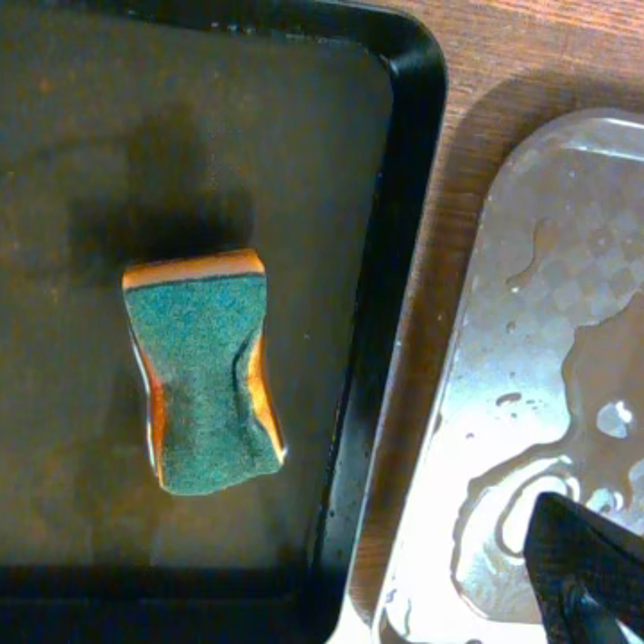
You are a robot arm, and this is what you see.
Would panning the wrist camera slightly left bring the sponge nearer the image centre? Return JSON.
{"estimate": "yes"}
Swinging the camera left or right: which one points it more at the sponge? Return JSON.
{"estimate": "left"}
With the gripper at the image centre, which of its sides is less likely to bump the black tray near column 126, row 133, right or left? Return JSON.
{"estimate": "right"}
